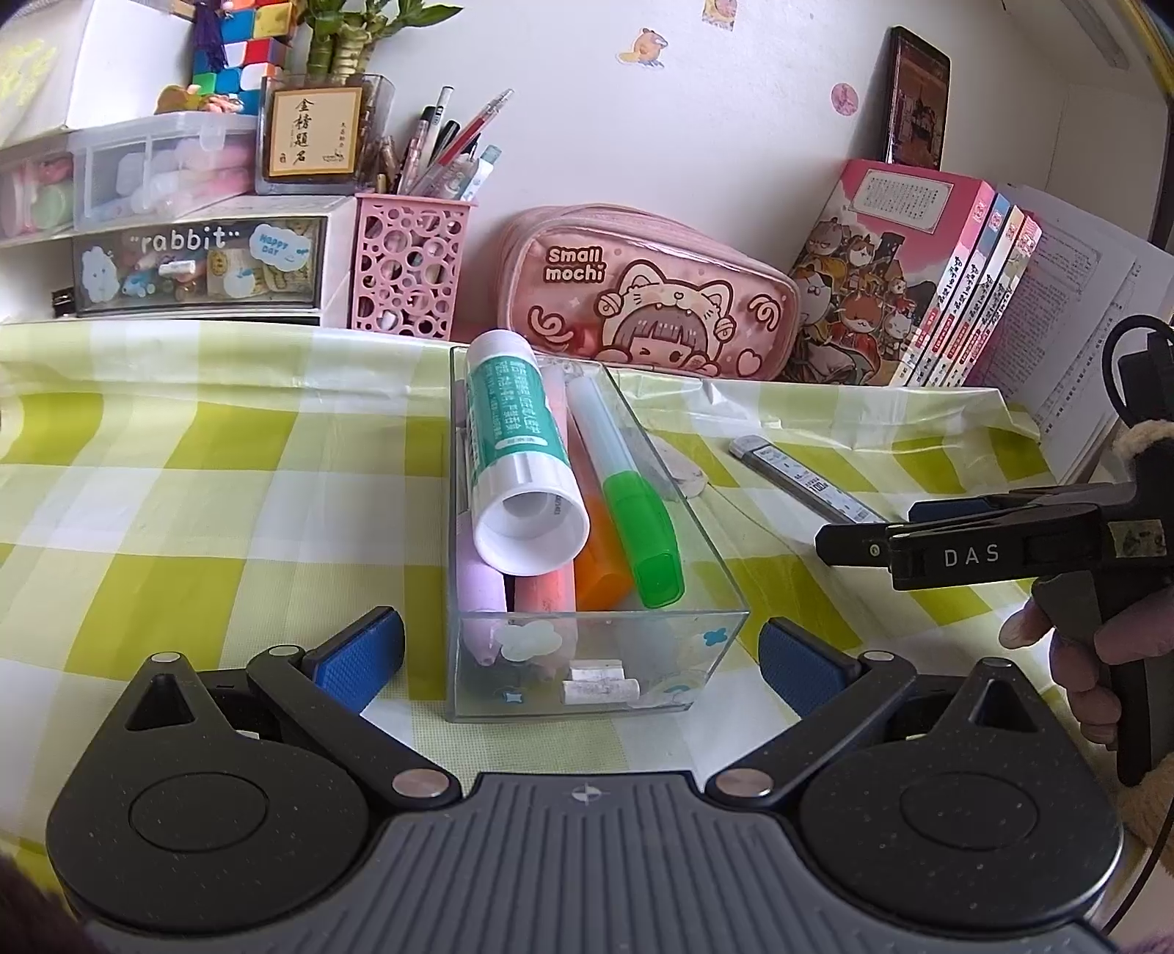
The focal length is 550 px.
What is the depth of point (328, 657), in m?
0.097
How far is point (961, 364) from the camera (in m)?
0.340
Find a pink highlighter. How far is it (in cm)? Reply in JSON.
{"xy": [552, 591], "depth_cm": 14.8}
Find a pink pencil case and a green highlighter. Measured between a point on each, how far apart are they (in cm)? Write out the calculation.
Pink pencil case: at (605, 282), depth ≈ 33.2 cm
Green highlighter: at (646, 531), depth ≈ 16.2 cm
Difference across the image ≈ 14.6 cm
Depth difference = 33.2 - 16.2 = 17.0 cm
Straight-line distance = √(difference across the image² + depth difference²) = √(14.6² + 17.0²) = 22.4 cm
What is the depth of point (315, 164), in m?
0.256
